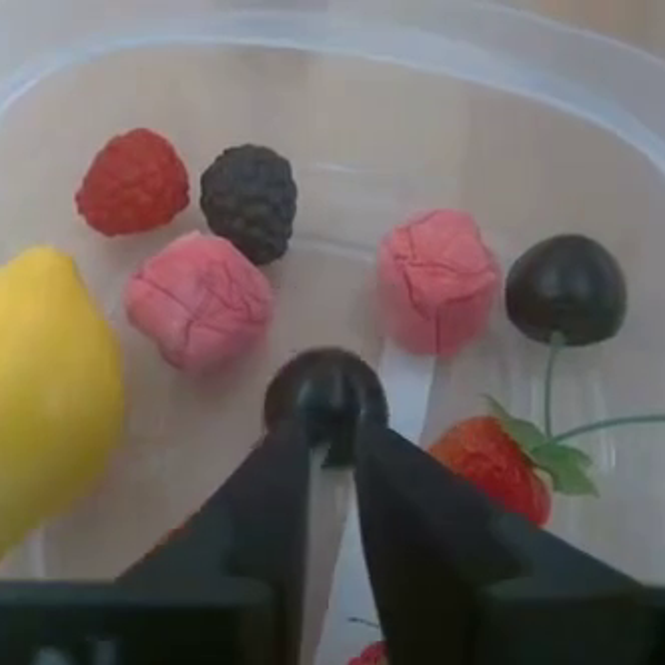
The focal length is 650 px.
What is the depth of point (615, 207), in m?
0.180
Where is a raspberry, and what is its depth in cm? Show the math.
Location: (131, 181)
Opposite edges: (88, 225), (175, 150)
Apparent size = √((175 − 88)² + (225 − 150)²) = 115 px
Physical size ≈ 2.7 cm
Distance from the camera = focal length × physical size ÷ apparent size = 650 × 2.7 ÷ 115 = 15.3 cm
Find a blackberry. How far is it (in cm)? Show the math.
Location: (249, 197)
Opposite edges: (211, 165), (291, 228)
Apparent size = √((291 − 211)² + (228 − 165)²) = 102 px
Physical size ≈ 2.3 cm
Distance from the camera = focal length × physical size ÷ apparent size = 650 × 2.3 ÷ 102 = 14.7 cm
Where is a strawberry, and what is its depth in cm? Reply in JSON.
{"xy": [497, 461], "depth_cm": 12.7}
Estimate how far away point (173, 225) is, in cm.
17.1
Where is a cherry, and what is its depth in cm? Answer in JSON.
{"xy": [565, 287], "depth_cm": 14.0}
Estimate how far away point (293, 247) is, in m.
0.171
